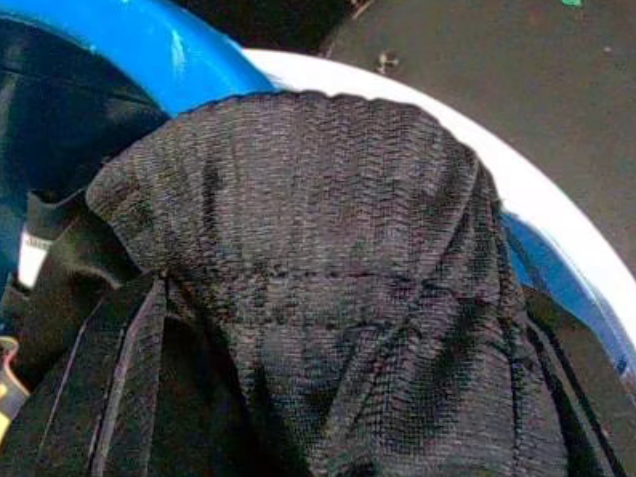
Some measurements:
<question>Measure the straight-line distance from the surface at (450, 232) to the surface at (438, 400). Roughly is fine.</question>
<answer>2 centimetres</answer>
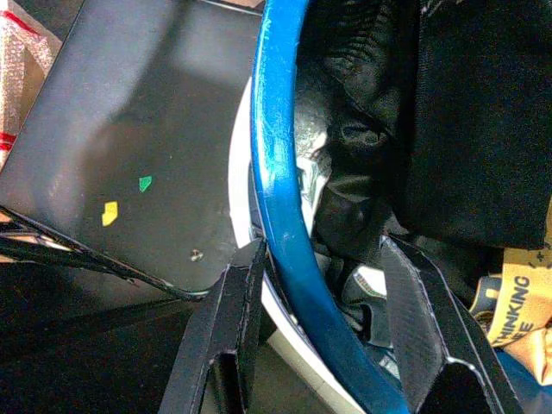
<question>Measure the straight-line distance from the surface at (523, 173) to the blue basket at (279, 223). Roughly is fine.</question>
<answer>15 centimetres</answer>
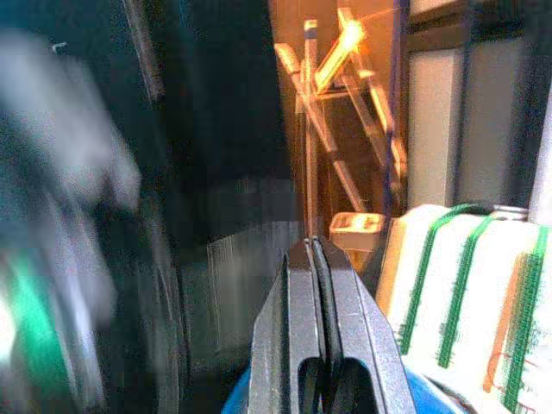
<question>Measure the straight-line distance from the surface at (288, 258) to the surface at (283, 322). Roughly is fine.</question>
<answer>2 centimetres</answer>
